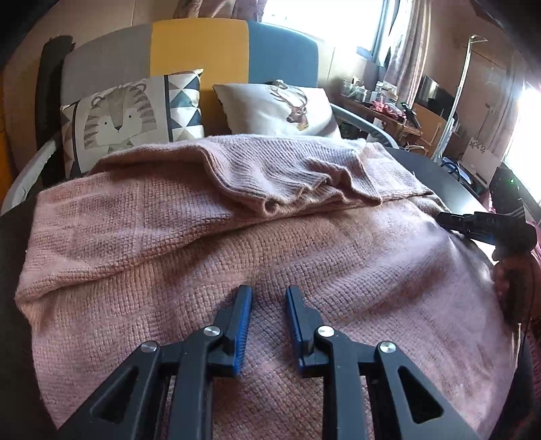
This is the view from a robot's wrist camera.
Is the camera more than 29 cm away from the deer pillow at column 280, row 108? yes
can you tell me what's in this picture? a big piece of dusty pink fabric is spread over a sofa with two animal-print cushions behind it, with black gripper jaws in front and another black gripper at the right edge.
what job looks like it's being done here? folding a piece of fabric
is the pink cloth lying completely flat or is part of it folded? part of it is folded over on top of itself.
